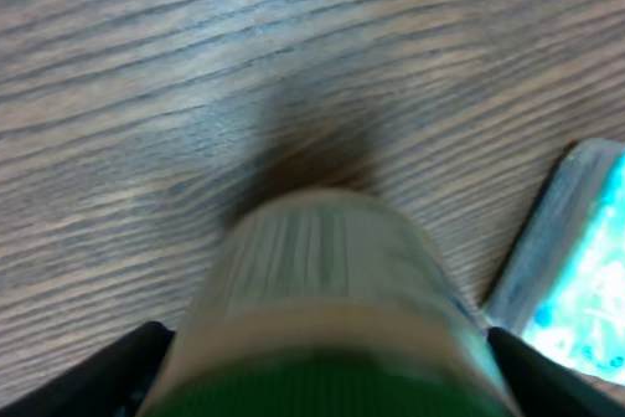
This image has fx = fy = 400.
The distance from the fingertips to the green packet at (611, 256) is 97 millimeters.
